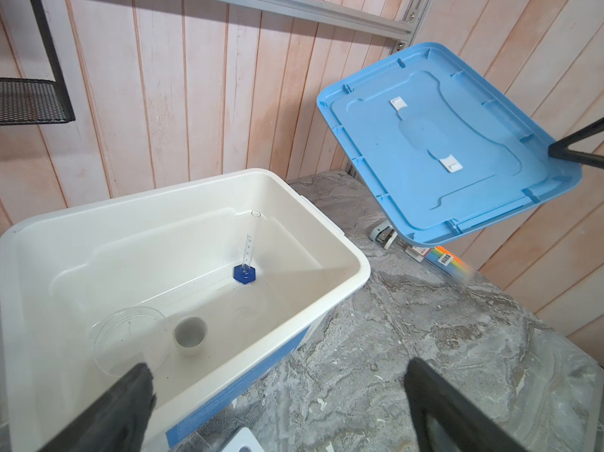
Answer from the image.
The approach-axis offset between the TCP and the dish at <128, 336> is 20.3 cm.
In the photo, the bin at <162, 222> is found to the left of the gripper.
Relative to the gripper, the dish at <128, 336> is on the left.
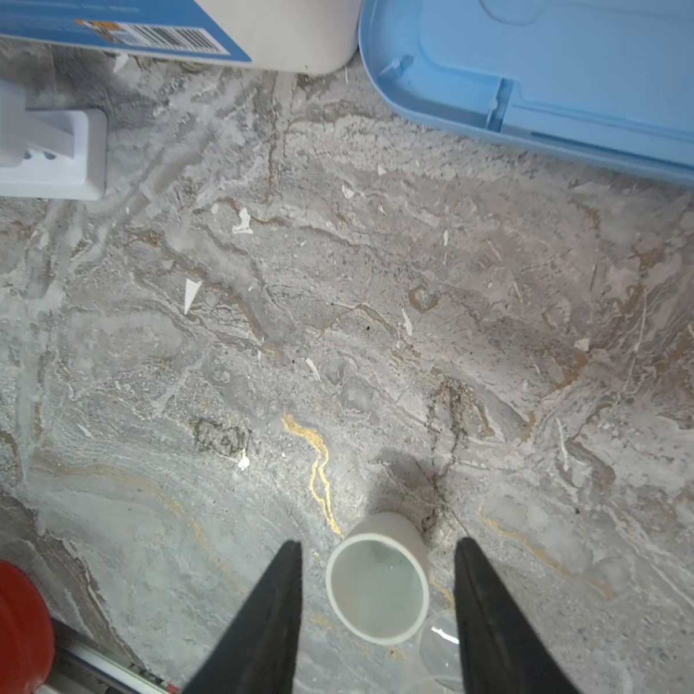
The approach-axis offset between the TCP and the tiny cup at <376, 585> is 5.4 cm.
